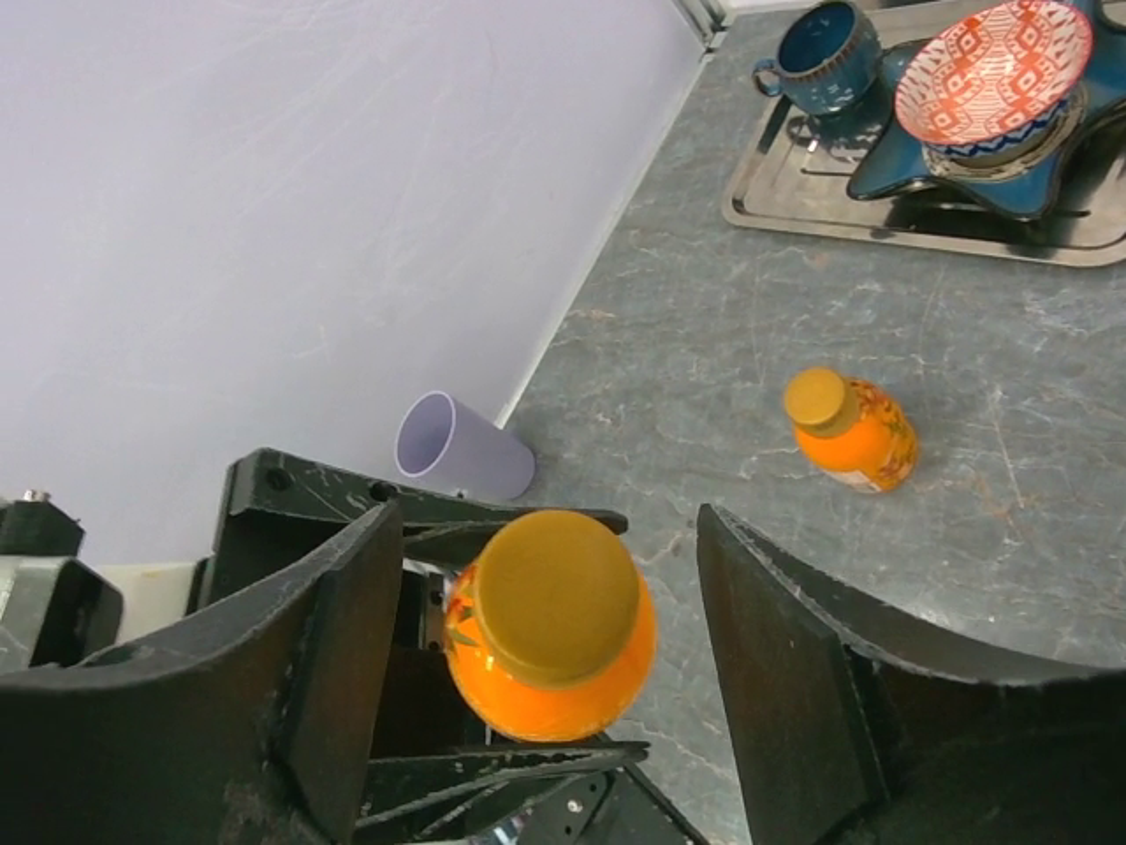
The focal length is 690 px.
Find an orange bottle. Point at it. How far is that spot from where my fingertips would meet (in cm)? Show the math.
Where the fingertips would meet: pixel (550, 520), depth ≈ 14.9 cm
Orange bottle: pixel (549, 615), depth ≈ 16.6 cm
Forward = object depth − fingertip depth = 16.6 − 14.9 = 1.7 cm
Right of the fingertips ≈ 0.0 cm
Down from the fingertips ≈ 2.5 cm
Straight-line distance = √(forward² + right² + down²) = √(1.7² + 0.0² + 2.5²) = 3.0 cm
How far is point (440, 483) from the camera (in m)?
0.66
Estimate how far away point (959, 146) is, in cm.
47.7
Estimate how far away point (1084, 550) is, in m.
0.40
